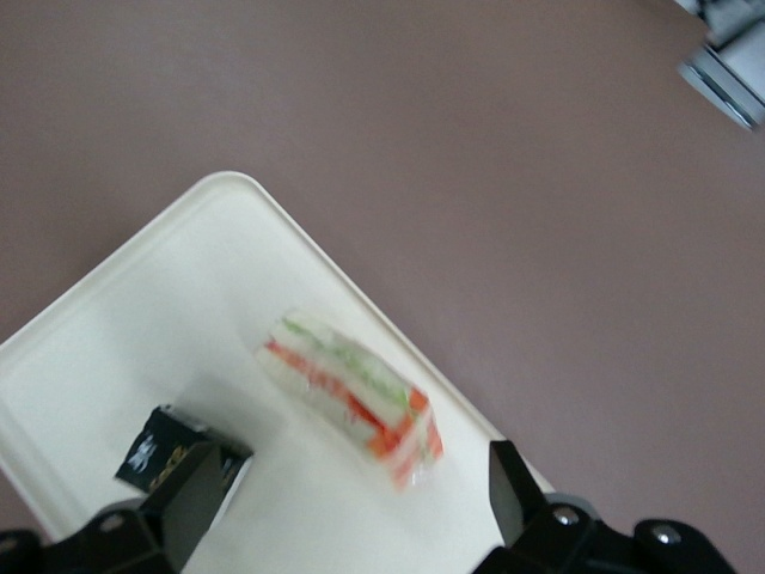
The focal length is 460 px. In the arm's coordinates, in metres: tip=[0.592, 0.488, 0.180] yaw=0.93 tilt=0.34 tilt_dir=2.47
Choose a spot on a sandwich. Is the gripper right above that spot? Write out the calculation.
Sandwich: pixel (353, 398)
Spot straight below the gripper: (370, 424)
Error right in the image: about -0.009 m
Error up in the image: about 0.013 m
Image right, in the arm's axes = (cos(yaw), sin(yaw)) = (cos(0.93), sin(0.93)) = (0.598, 0.802)
Image up, in the arm's axes = (-sin(yaw), cos(yaw)) = (-0.802, 0.598)
Move = error right * image right + error up * image up = -0.009 * (0.598, 0.802) + 0.013 * (-0.802, 0.598) = (-0.016, 0.001) m
New position = tip + move = (0.592, 0.488) + (-0.016, 0.001) = (0.576, 0.489) m
Distance to move = sqrt((-0.016)^2 + 0.001^2) = 0.016 m
Lined up (within 0.02 m)? 0.016 < 0.02, so yes
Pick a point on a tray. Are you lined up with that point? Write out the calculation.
Tray: pixel (144, 336)
Spot straight below the gripper: (370, 424)
Error right in the image: about -0.173 m
Error up in the image: about 0.060 m
Image right, in the arm's axes = (cos(yaw), sin(yaw)) = (cos(0.93), sin(0.93)) = (0.598, 0.802)
Image up, in the arm's axes = (-sin(yaw), cos(yaw)) = (-0.802, 0.598)
Move = error right * image right + error up * image up = -0.173 * (0.598, 0.802) + 0.060 * (-0.802, 0.598) = (-0.152, -0.103) m
New position = tip + move = (0.592, 0.488) + (-0.152, -0.103) = (0.440, 0.385) m
Distance to move = sqrt((-0.152)^2 + (-0.103)^2) = 0.184 m
Lined up (within 0.02 m)? 0.184 >= 0.02, so no
